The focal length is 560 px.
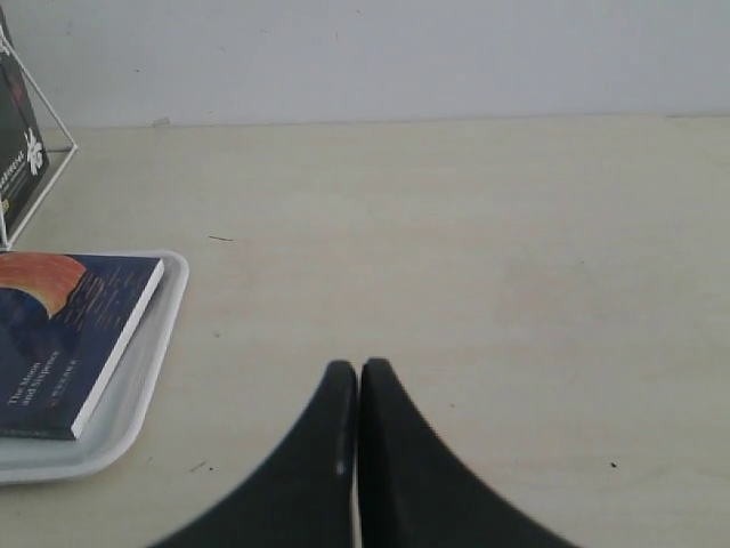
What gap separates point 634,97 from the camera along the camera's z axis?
65.7 cm

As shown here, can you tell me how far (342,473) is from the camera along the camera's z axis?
0.248ft

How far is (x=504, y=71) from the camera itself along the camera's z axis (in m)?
0.64

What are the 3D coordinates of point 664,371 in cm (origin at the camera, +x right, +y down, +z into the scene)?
(18.4, 7.4, 34.7)

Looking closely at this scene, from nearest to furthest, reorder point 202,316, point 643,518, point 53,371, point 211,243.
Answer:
point 643,518
point 53,371
point 202,316
point 211,243

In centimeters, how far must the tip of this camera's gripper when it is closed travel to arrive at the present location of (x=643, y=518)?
22.6

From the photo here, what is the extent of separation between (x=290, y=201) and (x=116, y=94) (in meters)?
0.28

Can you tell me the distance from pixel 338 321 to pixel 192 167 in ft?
0.92

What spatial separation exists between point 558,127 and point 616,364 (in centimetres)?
36.2

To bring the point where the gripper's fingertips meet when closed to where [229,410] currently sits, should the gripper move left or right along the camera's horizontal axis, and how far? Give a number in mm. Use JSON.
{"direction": "left", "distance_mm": 78}

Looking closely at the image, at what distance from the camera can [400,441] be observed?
3.31 inches

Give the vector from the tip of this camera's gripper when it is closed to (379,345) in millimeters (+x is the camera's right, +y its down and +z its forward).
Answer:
(11, 30, 249)

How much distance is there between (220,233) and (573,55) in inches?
17.01

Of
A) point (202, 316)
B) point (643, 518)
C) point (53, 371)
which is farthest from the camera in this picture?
point (202, 316)

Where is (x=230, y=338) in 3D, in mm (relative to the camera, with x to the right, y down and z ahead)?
(-89, 59, 378)

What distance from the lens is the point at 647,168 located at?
55.9 centimetres

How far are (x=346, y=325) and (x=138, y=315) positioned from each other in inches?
5.58

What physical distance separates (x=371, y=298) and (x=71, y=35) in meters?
0.45

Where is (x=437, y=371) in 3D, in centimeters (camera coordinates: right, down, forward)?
(4.6, 7.5, 35.0)

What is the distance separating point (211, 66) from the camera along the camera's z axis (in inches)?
24.52

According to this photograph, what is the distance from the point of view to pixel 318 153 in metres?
0.60

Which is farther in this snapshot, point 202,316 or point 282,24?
point 282,24

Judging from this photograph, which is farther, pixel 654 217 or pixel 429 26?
pixel 429 26

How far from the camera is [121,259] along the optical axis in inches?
16.60

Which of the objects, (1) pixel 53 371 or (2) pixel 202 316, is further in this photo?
(2) pixel 202 316

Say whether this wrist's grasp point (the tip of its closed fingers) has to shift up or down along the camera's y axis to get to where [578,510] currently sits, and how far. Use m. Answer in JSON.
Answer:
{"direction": "down", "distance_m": 0.095}

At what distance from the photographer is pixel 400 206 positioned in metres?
0.51
